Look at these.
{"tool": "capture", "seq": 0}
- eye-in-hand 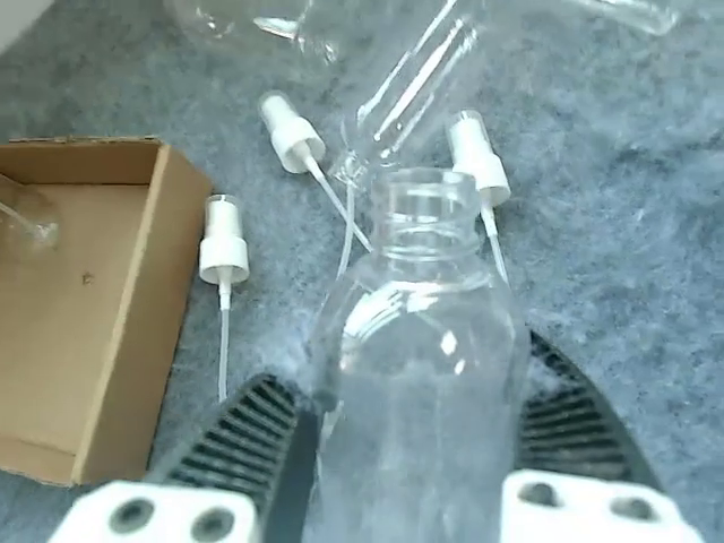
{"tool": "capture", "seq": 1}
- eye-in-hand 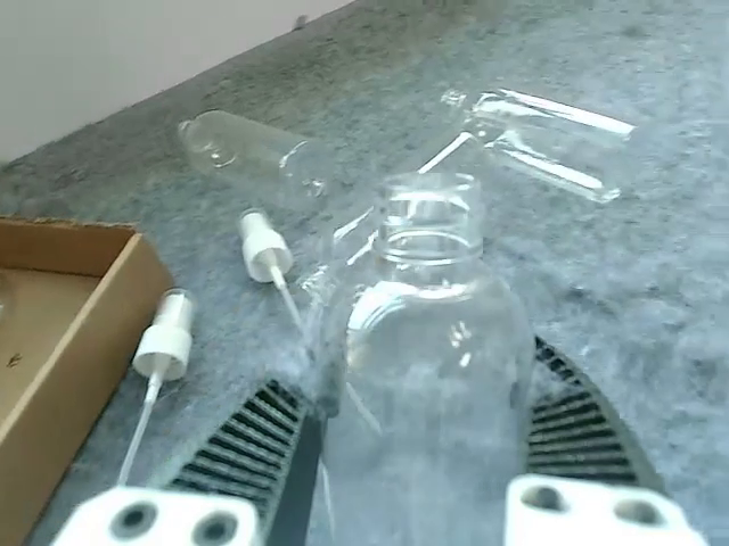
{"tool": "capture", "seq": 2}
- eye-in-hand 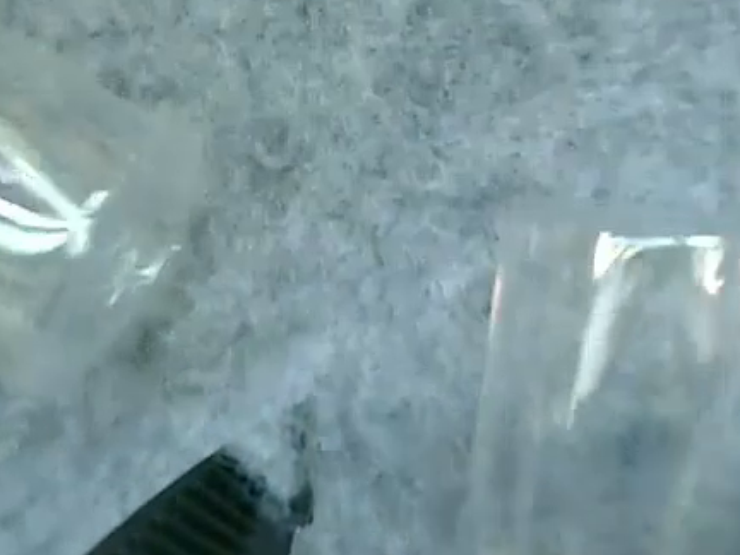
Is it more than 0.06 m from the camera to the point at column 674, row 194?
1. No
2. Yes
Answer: 2. Yes
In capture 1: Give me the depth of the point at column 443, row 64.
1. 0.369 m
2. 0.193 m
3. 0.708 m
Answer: 1. 0.369 m
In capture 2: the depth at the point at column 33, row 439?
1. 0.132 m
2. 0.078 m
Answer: 1. 0.132 m
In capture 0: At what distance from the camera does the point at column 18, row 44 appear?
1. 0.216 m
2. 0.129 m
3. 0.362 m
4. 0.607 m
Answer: 3. 0.362 m
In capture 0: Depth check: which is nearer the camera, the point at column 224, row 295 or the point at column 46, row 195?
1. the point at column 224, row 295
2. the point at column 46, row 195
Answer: 1. the point at column 224, row 295
